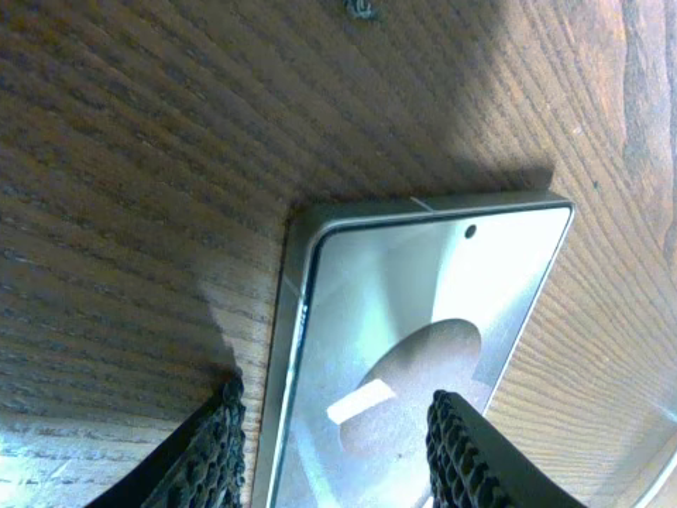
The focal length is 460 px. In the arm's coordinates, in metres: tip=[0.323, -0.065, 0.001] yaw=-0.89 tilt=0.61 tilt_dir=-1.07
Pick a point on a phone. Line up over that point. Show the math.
Phone: at (418, 304)
Going straight down, the gripper lands at: (326, 398)
Error right in the picture ≈ 0.023 m
Error up in the picture ≈ 0.017 m
Picture right, in the arm's axes = (cos(yaw), sin(yaw)) = (cos(-0.89), sin(-0.89)) = (0.629, -0.777)
Picture up, in the arm's axes = (-sin(yaw), cos(yaw)) = (0.777, 0.629)
Move = error right × picture right + error up × picture up = 0.023 × (0.629, -0.777) + 0.017 × (0.777, 0.629) = (0.028, -0.007) m
New position = tip + move = (0.323, -0.065) + (0.028, -0.007) = (0.351, -0.072) m
Distance to move = √(0.028² + (-0.007)²) = 0.029 m
Lined up before moving (within 0.02 m)? 0.029 ≥ 0.02, so no
